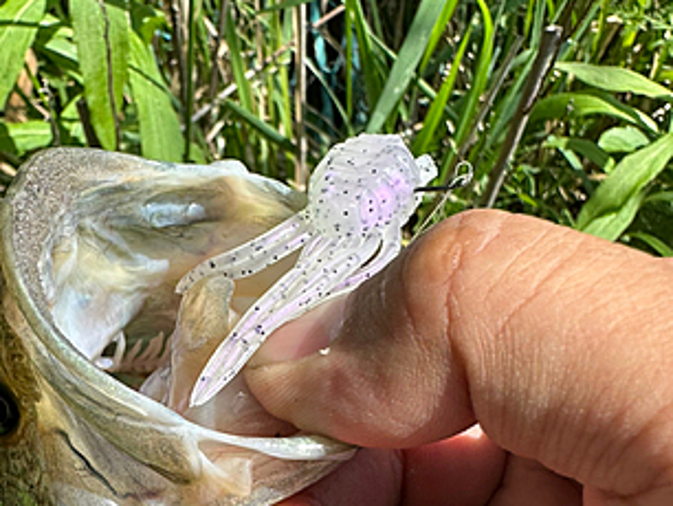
[INFO] depth to the soft plastic lure seen at (322, 245): 17.2 cm
[INFO] depth to pixel (396, 370): 16.6 cm
[INFO] depth to pixel (350, 361): 16.9 cm
[INFO] depth to pixel (335, 284): 17.1 cm
[INFO] depth to pixel (223, 478): 16.7 cm
[INFO] the soft plastic lure seen at (322, 245) ↔ pixel (396, 370) distance: 2.0 cm
